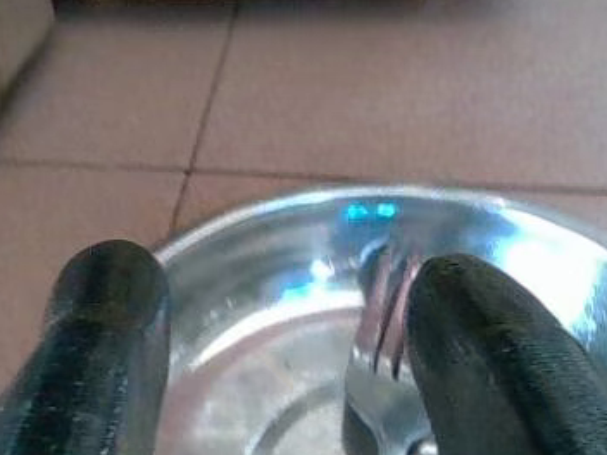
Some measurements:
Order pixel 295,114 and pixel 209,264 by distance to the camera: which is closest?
Pixel 209,264

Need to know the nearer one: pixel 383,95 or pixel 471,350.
Pixel 471,350

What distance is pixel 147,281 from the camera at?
~9.3 cm

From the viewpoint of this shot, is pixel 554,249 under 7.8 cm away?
No

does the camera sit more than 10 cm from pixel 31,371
No

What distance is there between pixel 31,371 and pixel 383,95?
~23.7 cm

